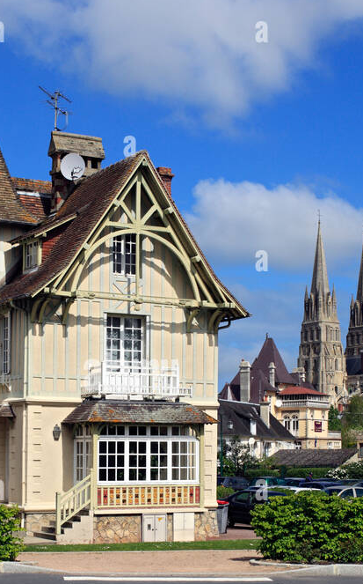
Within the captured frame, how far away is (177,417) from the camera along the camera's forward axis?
27.3 m

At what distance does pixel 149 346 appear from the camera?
29.0 m

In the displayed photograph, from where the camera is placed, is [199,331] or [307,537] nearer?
[307,537]

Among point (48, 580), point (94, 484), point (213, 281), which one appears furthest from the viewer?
point (213, 281)

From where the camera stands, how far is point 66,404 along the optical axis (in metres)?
27.3

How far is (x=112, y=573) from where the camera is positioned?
17524mm

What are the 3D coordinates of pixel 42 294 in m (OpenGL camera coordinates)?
(-3.89, -0.07, -26.43)

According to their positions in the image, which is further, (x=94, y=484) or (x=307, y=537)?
(x=94, y=484)

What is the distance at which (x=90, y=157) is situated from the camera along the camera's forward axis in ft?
109

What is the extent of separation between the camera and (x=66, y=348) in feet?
90.3

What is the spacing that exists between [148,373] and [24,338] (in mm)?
3935

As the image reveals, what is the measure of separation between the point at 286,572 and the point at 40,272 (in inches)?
501

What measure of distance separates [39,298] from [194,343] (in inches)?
227

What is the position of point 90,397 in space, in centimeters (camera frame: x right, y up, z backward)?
(-265, -308, -2740)

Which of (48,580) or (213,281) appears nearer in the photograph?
(48,580)

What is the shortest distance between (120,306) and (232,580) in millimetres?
12692

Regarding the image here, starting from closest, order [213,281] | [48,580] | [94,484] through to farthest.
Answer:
[48,580] → [94,484] → [213,281]

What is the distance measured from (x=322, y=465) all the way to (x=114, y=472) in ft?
128

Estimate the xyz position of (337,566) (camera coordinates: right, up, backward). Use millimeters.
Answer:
(3108, -5400, -18264)

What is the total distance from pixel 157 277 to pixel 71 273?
3293 millimetres

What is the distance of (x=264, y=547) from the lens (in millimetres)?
19645

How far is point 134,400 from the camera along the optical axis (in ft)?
90.9

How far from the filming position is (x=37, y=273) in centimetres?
2779
